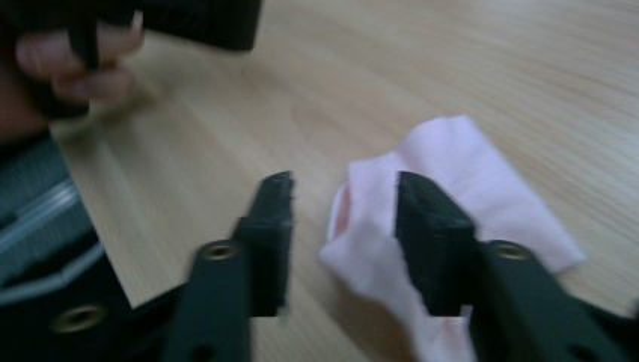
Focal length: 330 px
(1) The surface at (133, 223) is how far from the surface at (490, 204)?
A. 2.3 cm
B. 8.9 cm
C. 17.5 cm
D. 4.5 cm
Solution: C.
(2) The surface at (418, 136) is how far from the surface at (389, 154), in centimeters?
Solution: 1.6 cm
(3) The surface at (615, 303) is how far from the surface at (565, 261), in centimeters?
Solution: 2.1 cm
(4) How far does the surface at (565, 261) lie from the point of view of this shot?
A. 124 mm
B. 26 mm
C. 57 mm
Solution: A.
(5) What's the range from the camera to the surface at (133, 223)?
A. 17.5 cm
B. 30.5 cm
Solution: A.
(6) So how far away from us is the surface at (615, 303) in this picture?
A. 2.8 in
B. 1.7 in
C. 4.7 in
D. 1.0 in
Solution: C.
